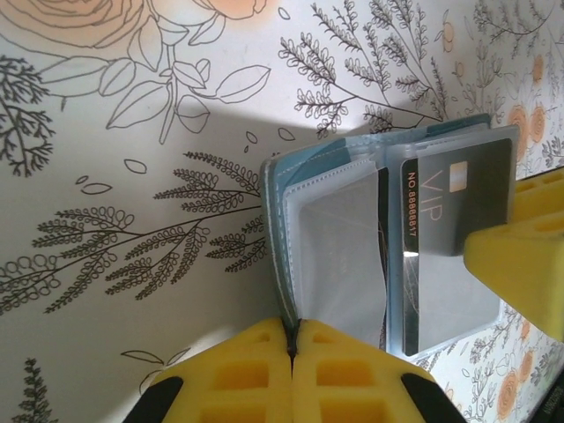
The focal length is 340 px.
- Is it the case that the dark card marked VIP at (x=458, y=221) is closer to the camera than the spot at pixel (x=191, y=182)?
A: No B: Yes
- A
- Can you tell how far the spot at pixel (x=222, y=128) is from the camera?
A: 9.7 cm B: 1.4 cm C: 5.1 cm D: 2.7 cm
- A
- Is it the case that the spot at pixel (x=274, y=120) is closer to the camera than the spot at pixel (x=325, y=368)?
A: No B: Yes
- A
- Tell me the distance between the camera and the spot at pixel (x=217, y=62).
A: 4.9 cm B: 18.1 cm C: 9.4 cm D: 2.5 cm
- C
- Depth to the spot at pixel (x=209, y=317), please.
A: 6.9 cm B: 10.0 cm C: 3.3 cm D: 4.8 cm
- B
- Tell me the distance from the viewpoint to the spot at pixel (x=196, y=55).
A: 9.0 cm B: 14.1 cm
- A
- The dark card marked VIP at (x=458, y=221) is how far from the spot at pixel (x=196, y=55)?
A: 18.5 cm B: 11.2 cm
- B
